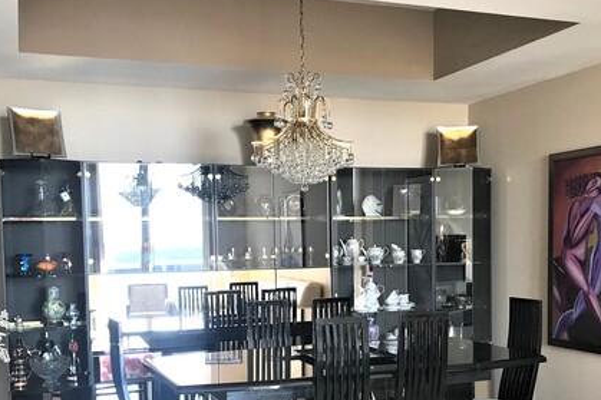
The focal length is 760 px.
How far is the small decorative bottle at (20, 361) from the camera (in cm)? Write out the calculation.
Edge pixels: (19, 337), (19, 391)
Real span ~ 35.7 cm
Span in the image = 391 - 337 = 54 px
Depth = focal length * real span / span in the image = 760 * 35.7 / 54 = 502.4 cm
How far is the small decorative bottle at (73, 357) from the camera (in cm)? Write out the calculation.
Edge pixels: (74, 336), (72, 385)
Real span ~ 33.9 cm
Span in the image = sqrt((74 - 72)**2 + (385 - 336)**2) = 49 px
Depth = focal length * real span / span in the image = 760 * 33.9 / 49 = 525.8 cm
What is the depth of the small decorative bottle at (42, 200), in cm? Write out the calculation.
Edge pixels: (42, 179), (42, 216)
Real span ~ 25.2 cm
Span in the image = 216 - 179 = 37 px
Depth = focal length * real span / span in the image = 760 * 25.2 / 37 = 517.6 cm
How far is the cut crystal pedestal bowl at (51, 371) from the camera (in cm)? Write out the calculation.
Edge pixels: (30, 363), (69, 363)
Real span ~ 26.3 cm
Span in the image = 69 - 30 = 39 px
Depth = focal length * real span / span in the image = 760 * 26.3 / 39 = 512.5 cm
